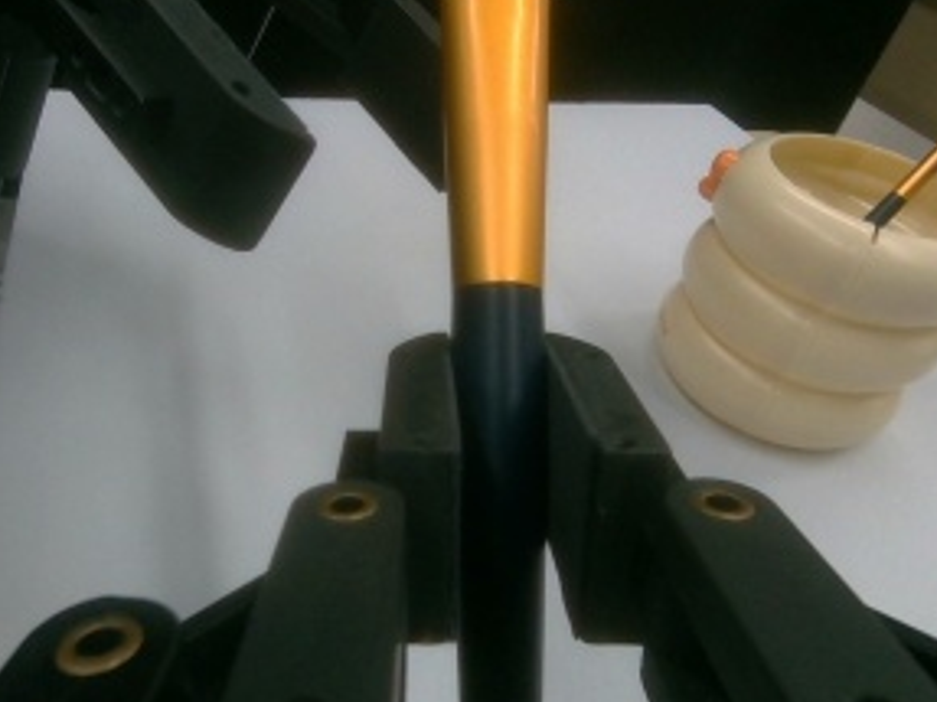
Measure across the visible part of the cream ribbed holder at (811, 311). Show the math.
Actual span ≈ 12.7 cm
Edge pixels: (760, 436), (899, 158)
Span in pixels = √((899 − 760)² + (436 − 158)²) = 311 px
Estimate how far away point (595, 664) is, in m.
0.210
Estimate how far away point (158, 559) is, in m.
0.215
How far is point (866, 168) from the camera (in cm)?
29.2
